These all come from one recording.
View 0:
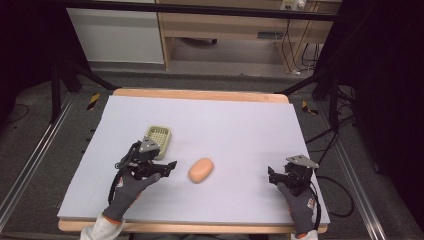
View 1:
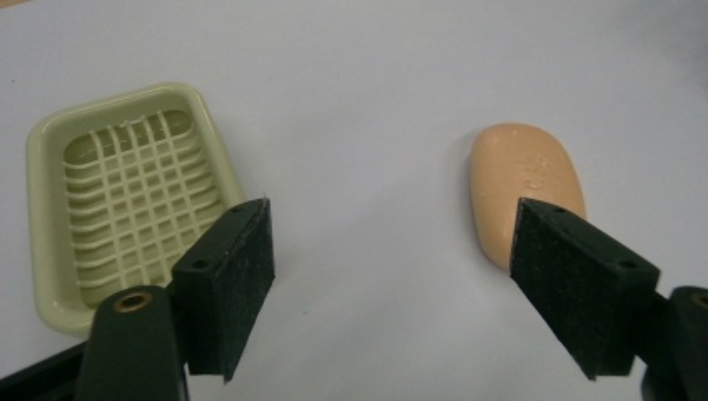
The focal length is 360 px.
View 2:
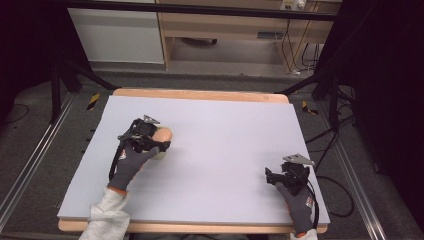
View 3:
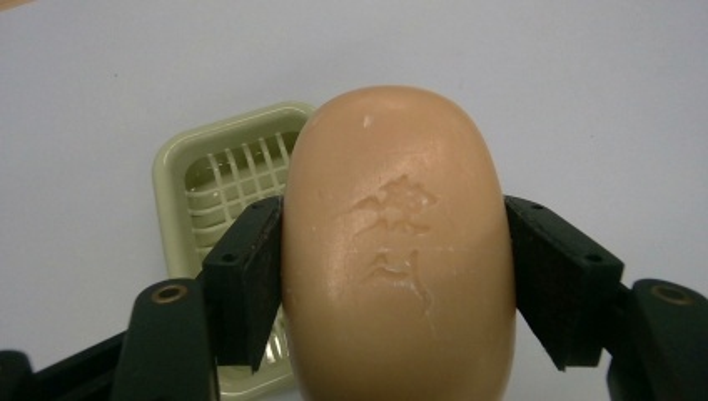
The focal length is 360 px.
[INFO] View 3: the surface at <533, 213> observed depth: 9 cm
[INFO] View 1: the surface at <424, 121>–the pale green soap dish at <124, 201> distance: 18 cm
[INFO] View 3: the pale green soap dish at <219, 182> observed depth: 18 cm
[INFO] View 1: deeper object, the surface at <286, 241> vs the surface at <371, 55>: the surface at <371, 55>
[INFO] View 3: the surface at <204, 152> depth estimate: 18 cm
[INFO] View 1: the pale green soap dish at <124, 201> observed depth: 18 cm
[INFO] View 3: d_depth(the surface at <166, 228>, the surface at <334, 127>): 7 cm
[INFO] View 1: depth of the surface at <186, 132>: 20 cm
